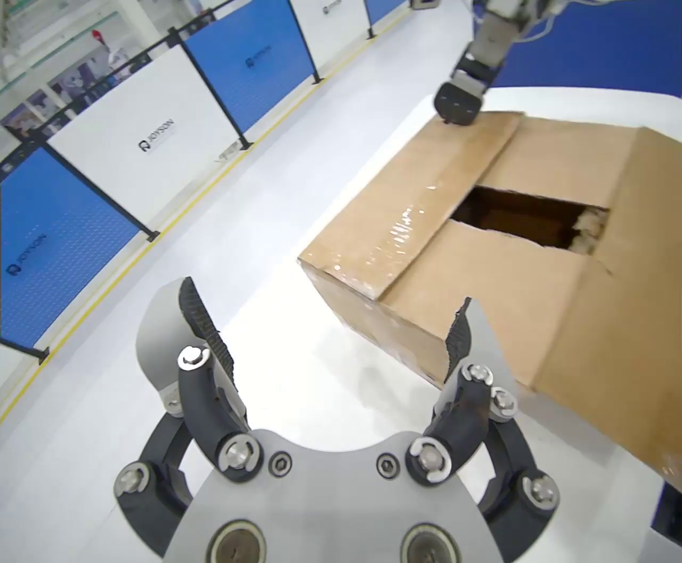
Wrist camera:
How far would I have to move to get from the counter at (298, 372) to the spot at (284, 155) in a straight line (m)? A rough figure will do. approx 2.56 m
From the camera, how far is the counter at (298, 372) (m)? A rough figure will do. 0.39 m, roughly.
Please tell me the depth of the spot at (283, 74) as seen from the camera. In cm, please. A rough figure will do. Its depth is about 293 cm.
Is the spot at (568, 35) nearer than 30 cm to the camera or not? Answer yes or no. no
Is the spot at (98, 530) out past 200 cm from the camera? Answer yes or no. no
